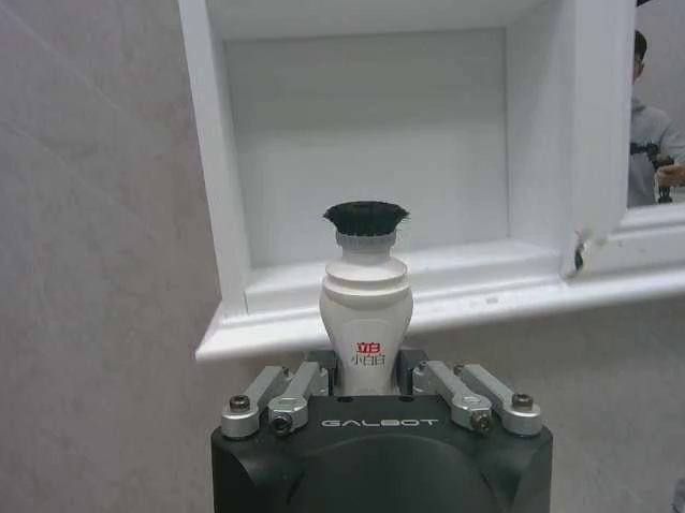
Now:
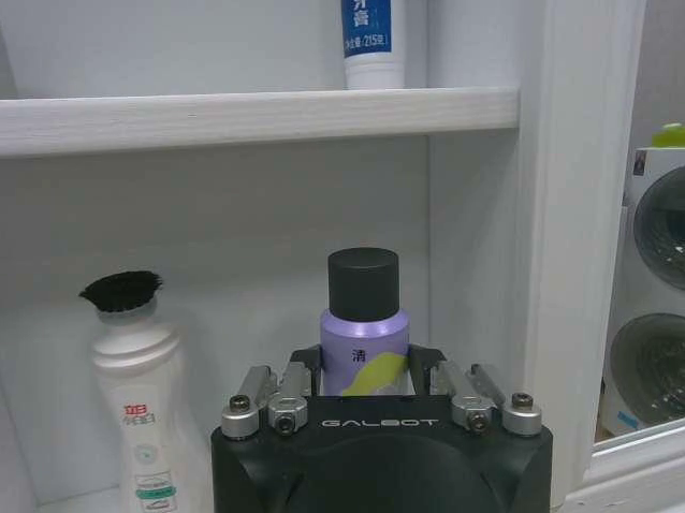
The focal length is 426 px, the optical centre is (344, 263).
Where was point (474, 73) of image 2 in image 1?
out of view
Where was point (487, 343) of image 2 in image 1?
[548, 138]
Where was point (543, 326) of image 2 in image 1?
[582, 101]
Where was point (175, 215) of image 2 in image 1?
[345, 75]
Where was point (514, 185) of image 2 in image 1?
[562, 20]
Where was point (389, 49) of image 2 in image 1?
out of view
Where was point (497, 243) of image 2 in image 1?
[552, 65]
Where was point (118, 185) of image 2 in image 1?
[314, 54]
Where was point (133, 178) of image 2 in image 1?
[323, 50]
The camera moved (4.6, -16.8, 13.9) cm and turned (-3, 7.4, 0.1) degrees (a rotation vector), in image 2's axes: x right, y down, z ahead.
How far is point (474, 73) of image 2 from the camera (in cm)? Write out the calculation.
Same point in image 1: out of view, so can't triangulate
Depth: about 21.0 cm
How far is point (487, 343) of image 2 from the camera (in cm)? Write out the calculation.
Same point in image 1: (548, 138)
Lens distortion: small
Without the rotation = (548, 138) rotated by (3, -7.4, -0.1) degrees = (486, 120)
Disparity in y = 120 - 343 = -223 px
Pixels from centre = 120 - 263 = -143 px
Depth = (focal length * move down - pixels from centre * move ahead) / disparity = (426 * (-16.8) - (-143) * 13.9) / (-223) = (-7156.8 - (-1987.7)) / (-223) = -5169.1 / (-223) = 23.2 cm
